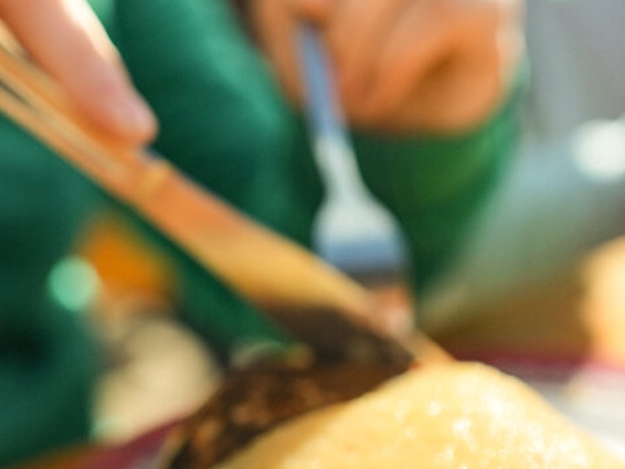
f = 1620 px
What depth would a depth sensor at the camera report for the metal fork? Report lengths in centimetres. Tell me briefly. The camera is 54.8 centimetres from the metal fork.
